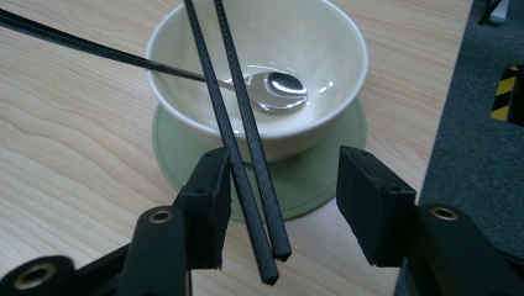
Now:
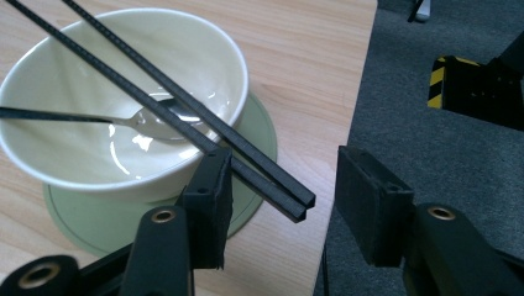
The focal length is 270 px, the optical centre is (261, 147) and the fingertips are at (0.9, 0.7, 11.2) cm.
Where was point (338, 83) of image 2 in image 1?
[427, 74]
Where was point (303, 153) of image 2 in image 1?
[391, 139]
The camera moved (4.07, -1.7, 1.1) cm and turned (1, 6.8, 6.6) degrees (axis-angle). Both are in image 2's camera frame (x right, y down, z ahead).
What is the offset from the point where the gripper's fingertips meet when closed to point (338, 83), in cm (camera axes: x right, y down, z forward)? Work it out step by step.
Same point in image 1: (427, 74)
Lens distortion: small
Corrected for the turn = (427, 74) rotated by (-1, -6.8, -6.6) degrees = (377, 68)
Disparity in x = 377 - 338 = 39 px
Pixels from centre = 377 - 261 = 116 px
Depth = (focal length * move right - pixels from centre * move ahead) / disparity = (270 * 4.07 - 116 * 1.1) / 39 = (1098.9 - 127.6) / 39 = 971.3 / 39 = 24.9 cm
Right of the camera = (x - centre x) * depth / focal length = (338 - 261) * 24.9 / 270 = 7.1 cm
Down from the camera = (y - centre y) * depth / focal length = (83 - 147) * 24.9 / 270 = -5.9 cm
Offset = (right, down, depth) - fingertips = (7.1, -5.9, 24.9) - (0.9, 0.7, 11.2) = (6.2, -6.6, 13.7) cm
Between the fingers? no
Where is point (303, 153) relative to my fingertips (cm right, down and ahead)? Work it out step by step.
Same point in image 1: (391, 139)
Lens distortion: small
Corrected for the turn = (391, 139) rotated by (-1, -6.8, -6.6) degrees = (352, 132)
Disparity in x = 352 - 303 = 49 px
Pixels from centre = 352 - 261 = 91 px
Depth = (focal length * move right - pixels from centre * move ahead) / disparity = (270 * 4.07 - 91 * 1.1) / 49 = (1098.9 - 100.1) / 49 = 998.8 / 49 = 20.4 cm
Right of the camera = (x - centre x) * depth / focal length = (303 - 261) * 20.4 / 270 = 3.2 cm
Down from the camera = (y - centre y) * depth / focal length = (153 - 147) * 20.4 / 270 = 0.5 cm
Offset = (right, down, depth) - fingertips = (3.2, 0.5, 20.4) - (0.9, 0.7, 11.2) = (2.3, -0.2, 9.2) cm
Between the fingers? no
